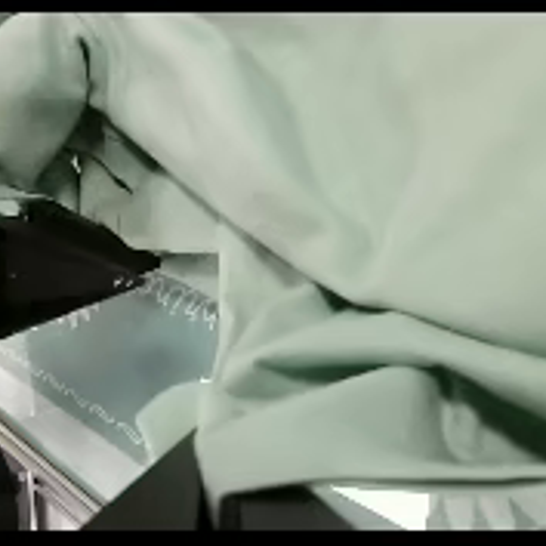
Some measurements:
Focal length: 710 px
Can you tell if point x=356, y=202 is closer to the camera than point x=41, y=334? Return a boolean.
true
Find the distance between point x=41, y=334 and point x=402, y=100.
Approximately 35.6 centimeters.
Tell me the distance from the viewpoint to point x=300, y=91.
Close to 31.4 centimeters.
